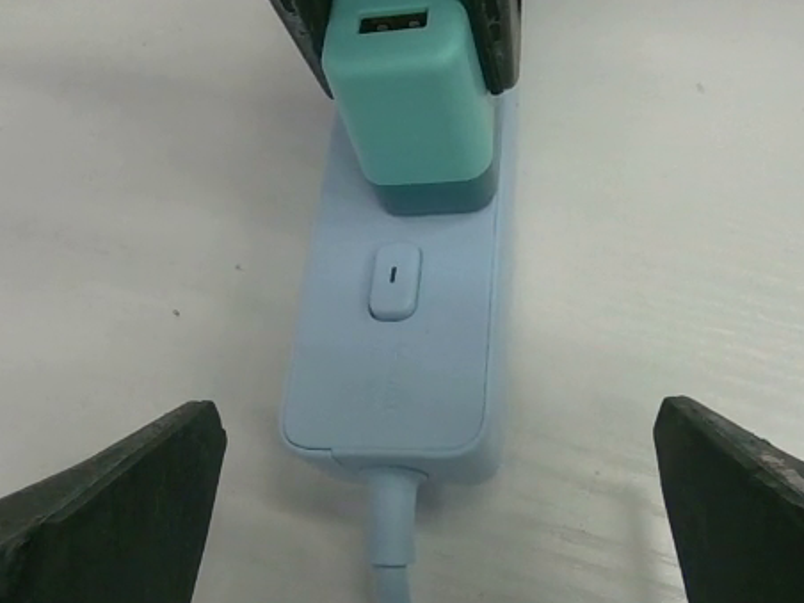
Operator: How far forward along the gripper's pointing direction does the teal plug at (x=413, y=102) sit relative to the gripper's fingertips (cm)? No need to be exact. Say it as you would aloud.
Robot: four centimetres
